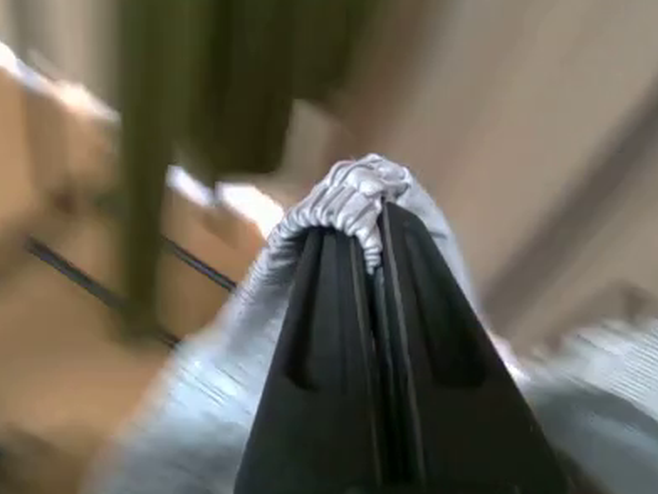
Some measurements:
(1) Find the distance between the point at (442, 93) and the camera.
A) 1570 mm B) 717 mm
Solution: B
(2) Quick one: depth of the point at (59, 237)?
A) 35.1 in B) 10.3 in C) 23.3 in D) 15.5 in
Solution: A
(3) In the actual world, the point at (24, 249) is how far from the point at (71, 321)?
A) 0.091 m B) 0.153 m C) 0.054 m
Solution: B
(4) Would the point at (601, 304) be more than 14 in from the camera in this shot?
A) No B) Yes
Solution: B
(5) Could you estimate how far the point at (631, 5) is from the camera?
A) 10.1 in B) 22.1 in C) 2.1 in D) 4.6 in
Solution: B
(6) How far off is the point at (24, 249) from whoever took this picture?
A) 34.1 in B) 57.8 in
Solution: A
